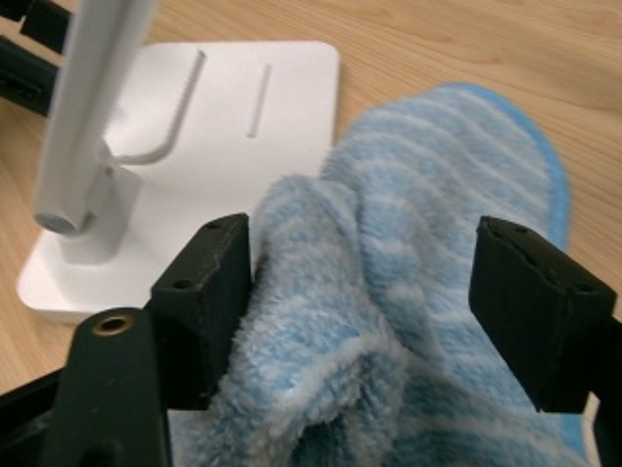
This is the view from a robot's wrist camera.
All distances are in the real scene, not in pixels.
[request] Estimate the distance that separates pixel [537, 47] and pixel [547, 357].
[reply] 22.6 cm
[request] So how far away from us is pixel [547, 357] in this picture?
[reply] 7.1 cm
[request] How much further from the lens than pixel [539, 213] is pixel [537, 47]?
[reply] 6.8 cm
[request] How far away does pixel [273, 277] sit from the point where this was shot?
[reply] 9.6 cm
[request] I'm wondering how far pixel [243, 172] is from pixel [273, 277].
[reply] 11.0 cm
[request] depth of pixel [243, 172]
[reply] 19.7 cm
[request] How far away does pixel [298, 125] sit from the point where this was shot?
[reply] 20.9 cm
